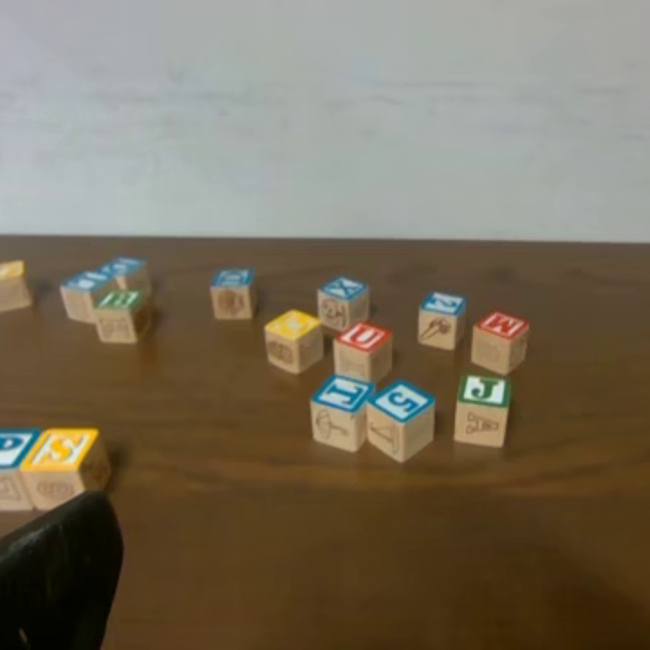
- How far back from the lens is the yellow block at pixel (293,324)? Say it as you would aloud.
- Forty-two centimetres.
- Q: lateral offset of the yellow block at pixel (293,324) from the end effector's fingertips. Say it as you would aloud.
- Eight centimetres to the left.
